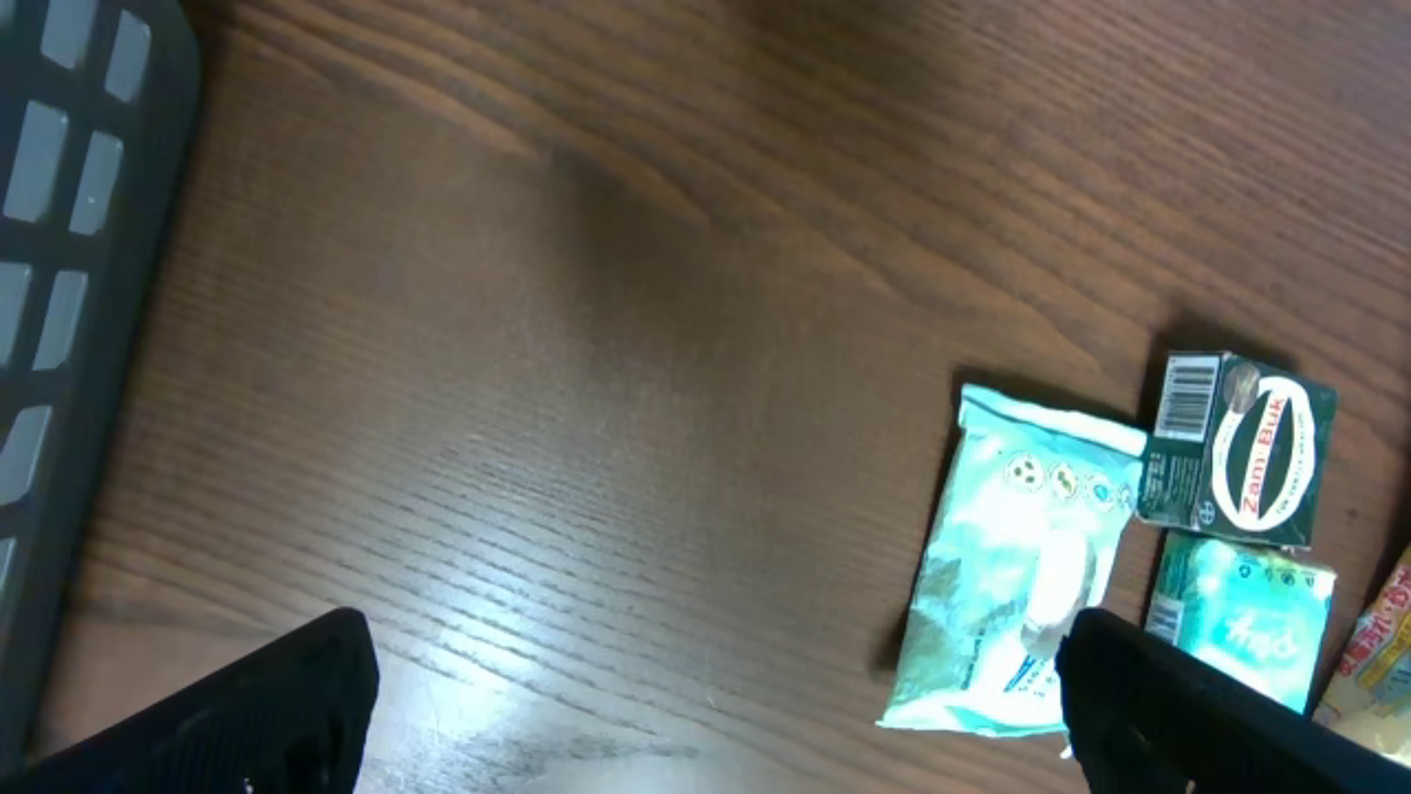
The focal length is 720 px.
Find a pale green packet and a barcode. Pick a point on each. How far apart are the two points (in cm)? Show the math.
Pale green packet: pixel (1046, 473), depth ≈ 24.4 cm
Barcode: pixel (1187, 393), depth ≈ 25.9 cm
Gap across the image ≈ 6.5 cm
Depth gap = 25.9 - 24.4 = 1.5 cm
Distance = sqrt(gap across the image^2 + depth gap^2) = sqrt(6.5^2 + 1.5^2) = 6.7 cm
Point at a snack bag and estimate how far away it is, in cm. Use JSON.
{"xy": [1363, 709], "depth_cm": 28.4}
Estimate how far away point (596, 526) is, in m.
0.25
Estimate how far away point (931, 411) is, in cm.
26.7
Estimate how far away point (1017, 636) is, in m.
0.24
